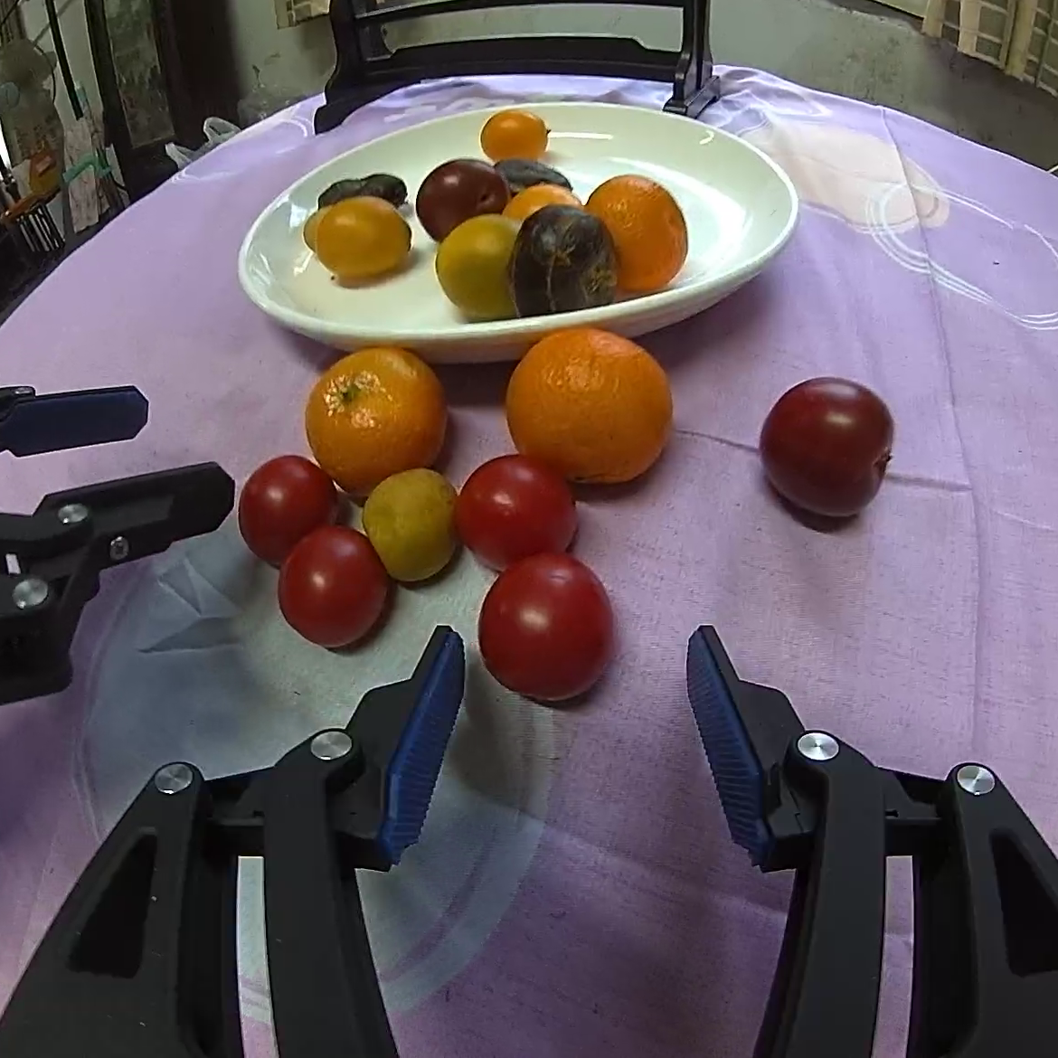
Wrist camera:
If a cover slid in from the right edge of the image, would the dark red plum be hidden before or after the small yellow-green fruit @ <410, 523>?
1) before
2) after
1) before
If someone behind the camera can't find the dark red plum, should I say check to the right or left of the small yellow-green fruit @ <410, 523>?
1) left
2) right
2) right
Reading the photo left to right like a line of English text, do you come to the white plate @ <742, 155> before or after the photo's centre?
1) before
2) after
2) after
